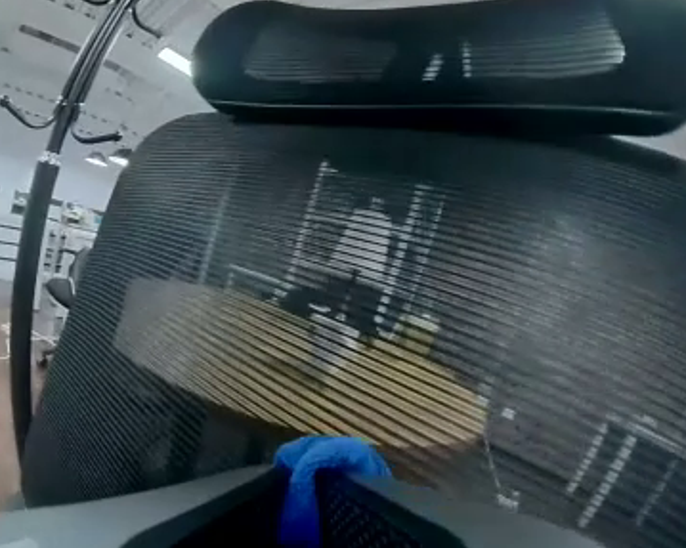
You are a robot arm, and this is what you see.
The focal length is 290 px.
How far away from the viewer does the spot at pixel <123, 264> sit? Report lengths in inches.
Roughly 8.2 inches
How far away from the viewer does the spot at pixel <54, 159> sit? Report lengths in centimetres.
Roughly 37.6 centimetres
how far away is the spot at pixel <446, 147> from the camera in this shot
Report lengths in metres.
Roughly 0.170 metres
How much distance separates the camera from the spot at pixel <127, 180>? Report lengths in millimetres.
Roughly 251 millimetres
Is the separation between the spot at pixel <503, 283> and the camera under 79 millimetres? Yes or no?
No
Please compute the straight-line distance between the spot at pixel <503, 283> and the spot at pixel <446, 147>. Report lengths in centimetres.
Roughly 8.7 centimetres
